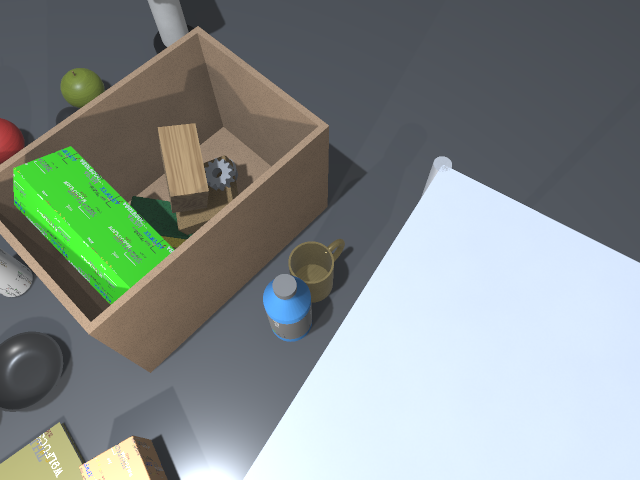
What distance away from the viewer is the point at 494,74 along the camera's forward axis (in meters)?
0.991

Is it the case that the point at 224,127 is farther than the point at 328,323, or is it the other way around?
the point at 224,127

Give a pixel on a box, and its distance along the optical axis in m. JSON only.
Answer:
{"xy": [88, 222], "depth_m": 0.600}

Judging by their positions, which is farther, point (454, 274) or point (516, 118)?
point (516, 118)

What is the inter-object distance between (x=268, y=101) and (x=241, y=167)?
19.6cm

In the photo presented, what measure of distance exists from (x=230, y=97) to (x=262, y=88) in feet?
0.405

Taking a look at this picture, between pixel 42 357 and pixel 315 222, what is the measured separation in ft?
1.512

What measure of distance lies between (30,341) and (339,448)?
0.713 metres

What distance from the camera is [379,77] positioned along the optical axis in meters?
0.989

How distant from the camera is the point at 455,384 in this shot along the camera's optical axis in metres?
0.211

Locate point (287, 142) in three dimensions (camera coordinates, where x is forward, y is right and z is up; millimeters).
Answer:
(780, -49, 148)

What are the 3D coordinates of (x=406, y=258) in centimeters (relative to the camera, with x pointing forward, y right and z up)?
(23.5, 4.0, -0.8)

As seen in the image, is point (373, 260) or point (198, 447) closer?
point (198, 447)

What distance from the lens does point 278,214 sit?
733 millimetres

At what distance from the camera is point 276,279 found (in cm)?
64.4

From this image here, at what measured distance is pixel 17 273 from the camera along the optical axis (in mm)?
771

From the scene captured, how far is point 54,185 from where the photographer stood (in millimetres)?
608

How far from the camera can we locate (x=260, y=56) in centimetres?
101.3

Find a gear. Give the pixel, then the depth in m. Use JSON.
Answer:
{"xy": [223, 178], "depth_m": 0.747}
